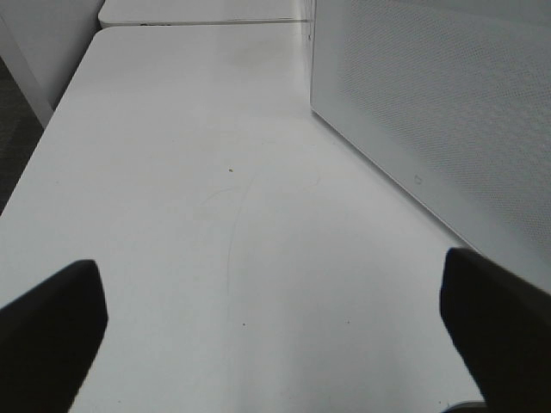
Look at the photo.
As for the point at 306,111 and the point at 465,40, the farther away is the point at 306,111.
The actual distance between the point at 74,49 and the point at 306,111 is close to 15 in.
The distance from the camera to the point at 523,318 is 3 in.
